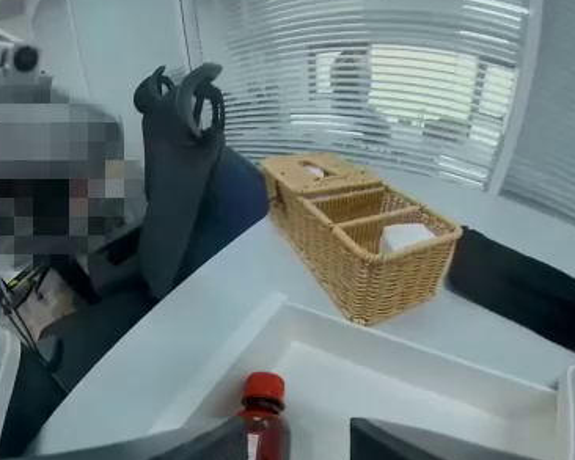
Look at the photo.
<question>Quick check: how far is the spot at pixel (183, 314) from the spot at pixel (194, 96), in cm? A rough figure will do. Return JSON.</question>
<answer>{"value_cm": 47}</answer>
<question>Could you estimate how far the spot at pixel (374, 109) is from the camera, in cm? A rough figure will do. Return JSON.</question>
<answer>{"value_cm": 65}</answer>
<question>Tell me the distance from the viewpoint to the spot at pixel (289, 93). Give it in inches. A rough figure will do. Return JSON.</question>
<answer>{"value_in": 30}</answer>
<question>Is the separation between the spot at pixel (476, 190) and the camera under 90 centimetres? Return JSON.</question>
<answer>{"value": true}</answer>
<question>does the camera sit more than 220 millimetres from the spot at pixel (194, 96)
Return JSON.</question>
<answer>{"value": true}</answer>
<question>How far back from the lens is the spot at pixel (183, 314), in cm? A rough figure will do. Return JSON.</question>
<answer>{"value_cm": 26}</answer>
